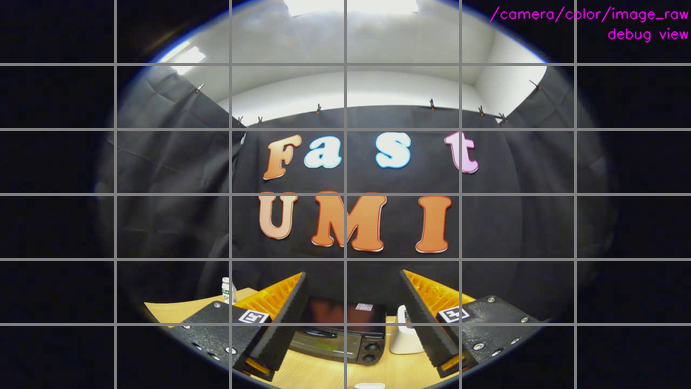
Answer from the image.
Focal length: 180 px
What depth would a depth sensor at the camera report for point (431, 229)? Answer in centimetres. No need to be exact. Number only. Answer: 73
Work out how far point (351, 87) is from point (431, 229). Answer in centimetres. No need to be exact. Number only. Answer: 215
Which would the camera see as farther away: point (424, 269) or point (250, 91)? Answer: point (250, 91)
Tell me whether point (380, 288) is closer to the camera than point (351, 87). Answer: yes
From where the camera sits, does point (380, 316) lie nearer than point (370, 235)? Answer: yes
